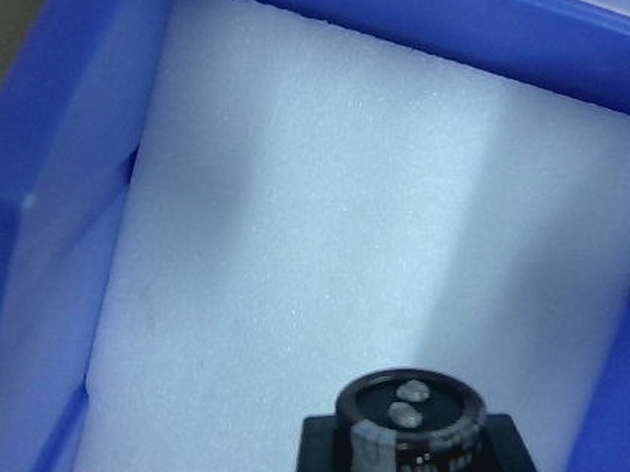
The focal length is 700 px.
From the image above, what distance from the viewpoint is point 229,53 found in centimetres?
23.4

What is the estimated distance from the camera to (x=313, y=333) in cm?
25.9

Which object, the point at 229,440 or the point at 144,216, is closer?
the point at 144,216

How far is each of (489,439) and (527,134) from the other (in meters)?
0.136

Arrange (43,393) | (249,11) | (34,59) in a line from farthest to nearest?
(249,11) > (43,393) > (34,59)

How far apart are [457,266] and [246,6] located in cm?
11.8

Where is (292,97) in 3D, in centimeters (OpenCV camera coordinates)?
(-0.8, -4.7, 23.8)

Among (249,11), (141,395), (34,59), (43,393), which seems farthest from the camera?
(141,395)

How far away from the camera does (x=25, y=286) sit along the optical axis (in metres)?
0.161

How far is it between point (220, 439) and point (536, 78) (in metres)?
0.174

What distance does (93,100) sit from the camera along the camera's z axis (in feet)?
0.571

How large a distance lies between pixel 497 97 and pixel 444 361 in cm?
10.0

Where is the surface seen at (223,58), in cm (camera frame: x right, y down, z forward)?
(-3.0, -6.0, 23.5)

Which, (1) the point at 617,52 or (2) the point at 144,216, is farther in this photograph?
(2) the point at 144,216

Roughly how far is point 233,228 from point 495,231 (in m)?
0.095

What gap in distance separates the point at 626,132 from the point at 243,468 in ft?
0.621

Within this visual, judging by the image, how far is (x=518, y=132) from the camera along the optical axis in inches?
9.65

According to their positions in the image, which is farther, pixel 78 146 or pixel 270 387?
pixel 270 387

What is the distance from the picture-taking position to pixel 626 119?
0.247 meters

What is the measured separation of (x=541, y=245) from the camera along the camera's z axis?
25.7cm

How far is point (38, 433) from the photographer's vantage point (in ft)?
0.699

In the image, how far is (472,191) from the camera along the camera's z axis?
9.82 inches

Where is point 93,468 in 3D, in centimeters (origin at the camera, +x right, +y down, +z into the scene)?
(-8.2, 8.6, 27.0)
